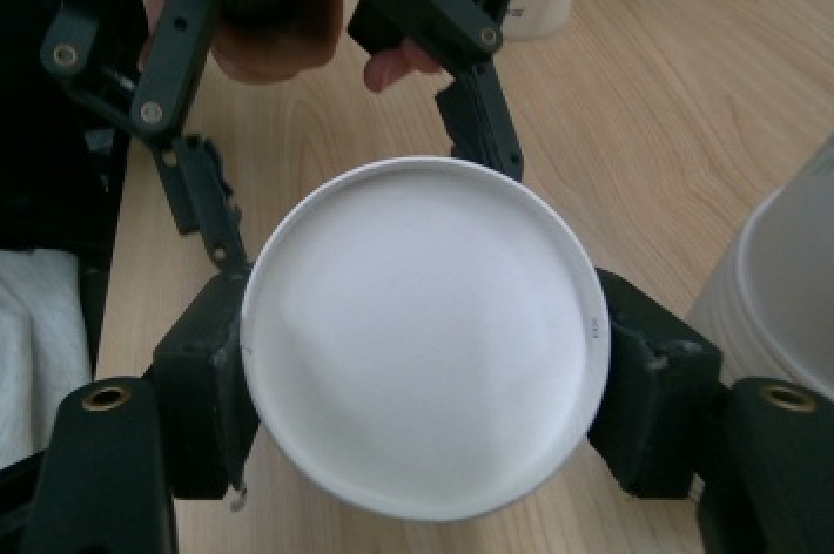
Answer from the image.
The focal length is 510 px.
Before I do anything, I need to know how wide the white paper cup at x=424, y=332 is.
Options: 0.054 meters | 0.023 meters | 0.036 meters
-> 0.054 meters
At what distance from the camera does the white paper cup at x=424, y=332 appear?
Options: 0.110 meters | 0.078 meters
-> 0.078 meters
